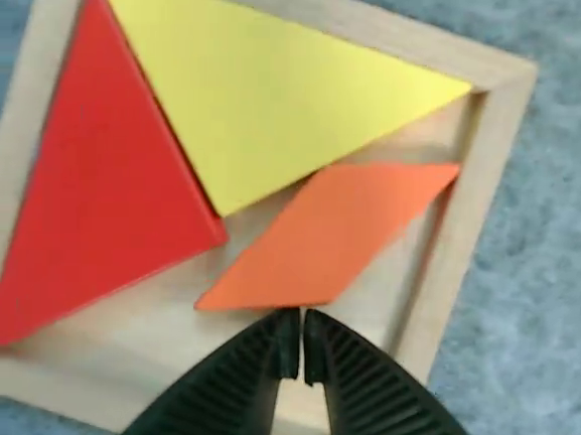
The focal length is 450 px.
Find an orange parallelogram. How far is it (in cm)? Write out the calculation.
Pixel: (332, 234)
Opposite edges: (290, 201), (362, 270)
Span in the image = √((362 - 290)² + (270 - 201)²) = 100 px
Actual span ≈ 2.4 cm
Distance = focal length × actual span / span in the image = 450 × 2.4 / 100 = 10.8 cm
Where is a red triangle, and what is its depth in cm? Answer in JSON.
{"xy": [101, 194], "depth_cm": 10.9}
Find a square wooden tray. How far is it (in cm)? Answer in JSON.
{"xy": [500, 144], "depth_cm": 11.1}
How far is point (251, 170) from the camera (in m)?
0.107
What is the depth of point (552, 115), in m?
0.117
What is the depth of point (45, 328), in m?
0.117
